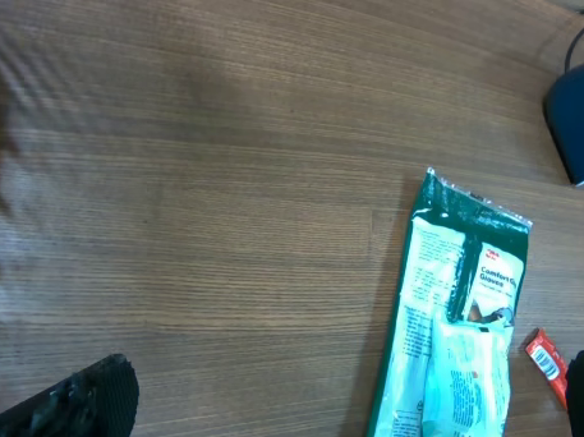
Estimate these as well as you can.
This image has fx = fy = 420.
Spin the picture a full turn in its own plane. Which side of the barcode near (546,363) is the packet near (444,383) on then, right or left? left
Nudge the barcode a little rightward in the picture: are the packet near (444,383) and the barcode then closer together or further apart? further apart
